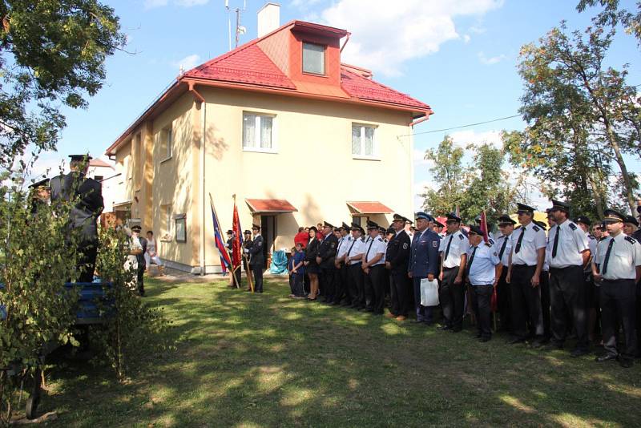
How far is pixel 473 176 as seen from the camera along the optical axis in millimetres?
40188

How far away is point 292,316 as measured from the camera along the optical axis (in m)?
9.77

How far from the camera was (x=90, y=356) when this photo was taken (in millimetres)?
6203

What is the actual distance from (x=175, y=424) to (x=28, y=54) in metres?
12.6

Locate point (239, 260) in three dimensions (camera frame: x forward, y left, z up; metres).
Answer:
(13.95, 2.29, -1.33)

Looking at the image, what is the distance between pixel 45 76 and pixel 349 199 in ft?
35.7

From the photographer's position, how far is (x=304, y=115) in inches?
726

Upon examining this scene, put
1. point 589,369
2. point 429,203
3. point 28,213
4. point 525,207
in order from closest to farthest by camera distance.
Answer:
point 28,213
point 589,369
point 525,207
point 429,203

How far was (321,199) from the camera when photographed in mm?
18578

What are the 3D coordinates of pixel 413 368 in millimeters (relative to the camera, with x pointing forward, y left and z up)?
(6184, -1178, -1947)

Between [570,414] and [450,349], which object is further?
[450,349]

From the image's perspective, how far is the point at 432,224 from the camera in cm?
991

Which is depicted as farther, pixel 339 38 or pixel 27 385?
pixel 339 38

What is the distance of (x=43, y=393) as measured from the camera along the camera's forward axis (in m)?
5.06

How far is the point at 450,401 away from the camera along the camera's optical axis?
16.3 feet

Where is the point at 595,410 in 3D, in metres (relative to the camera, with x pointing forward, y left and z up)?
(4.74, -2.66, -1.90)

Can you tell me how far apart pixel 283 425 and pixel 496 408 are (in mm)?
2110

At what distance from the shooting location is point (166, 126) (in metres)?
20.3

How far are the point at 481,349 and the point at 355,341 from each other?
1.87 m

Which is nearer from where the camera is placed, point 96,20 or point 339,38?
point 96,20

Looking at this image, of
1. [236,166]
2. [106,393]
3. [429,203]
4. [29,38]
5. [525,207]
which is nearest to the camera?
[106,393]

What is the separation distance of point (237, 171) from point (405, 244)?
8952 millimetres

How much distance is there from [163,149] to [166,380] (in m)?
16.9
